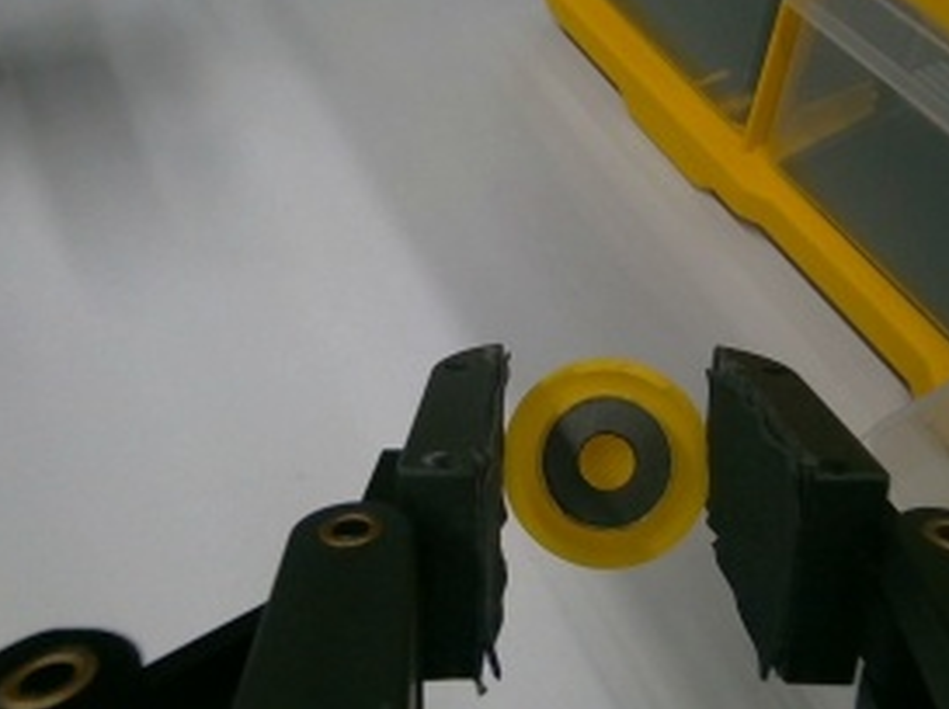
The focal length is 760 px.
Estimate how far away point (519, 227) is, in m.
0.29
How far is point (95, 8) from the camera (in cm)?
37.3
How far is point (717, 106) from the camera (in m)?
0.28
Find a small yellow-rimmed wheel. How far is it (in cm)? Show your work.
Position in the image: (606, 432)
Opposite edges: (606, 359), (606, 568)
Span in pixels = 568 - 359 = 209 px
Physical span ~ 2.4 cm
Distance from the camera = focal length * physical span / span in pixels = 760 * 2.4 / 209 = 8.7 cm
